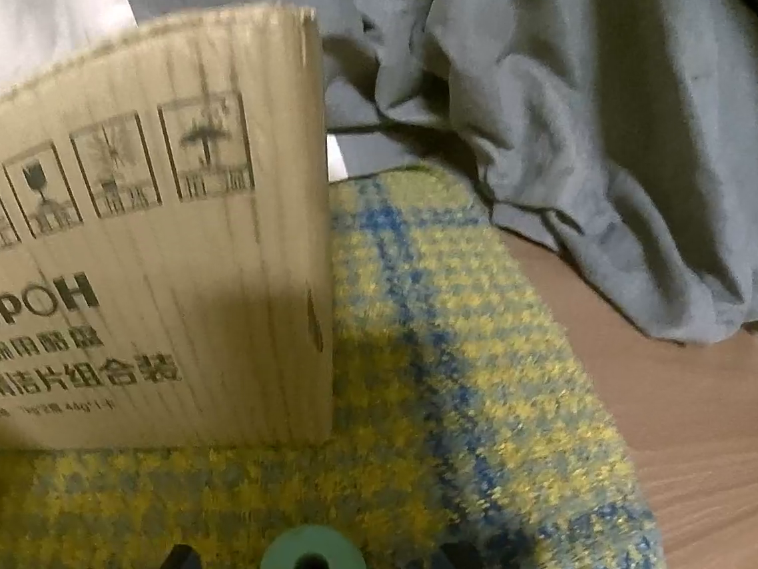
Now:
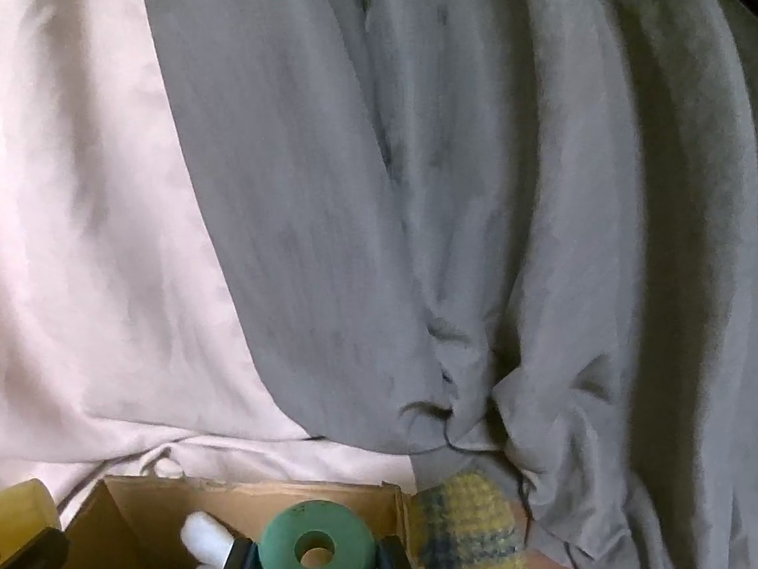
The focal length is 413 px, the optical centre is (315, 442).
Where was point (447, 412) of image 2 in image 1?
[374, 70]
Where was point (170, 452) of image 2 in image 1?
hidden
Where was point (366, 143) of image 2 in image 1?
out of view
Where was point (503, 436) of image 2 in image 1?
[446, 108]
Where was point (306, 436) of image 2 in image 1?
hidden
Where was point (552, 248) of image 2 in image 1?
out of view
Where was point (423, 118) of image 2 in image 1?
out of view
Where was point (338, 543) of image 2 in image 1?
moved
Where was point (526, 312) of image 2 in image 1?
out of view
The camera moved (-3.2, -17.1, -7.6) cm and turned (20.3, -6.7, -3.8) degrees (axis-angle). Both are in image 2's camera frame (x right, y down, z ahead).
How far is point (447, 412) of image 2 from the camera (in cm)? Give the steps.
In image 1: (374, 70)
Lens distortion: too large to triangulate
Depth by eye: about 39.7 cm
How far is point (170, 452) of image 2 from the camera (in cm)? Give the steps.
In image 1: hidden, so can't triangulate
Depth by eye: about 45.9 cm
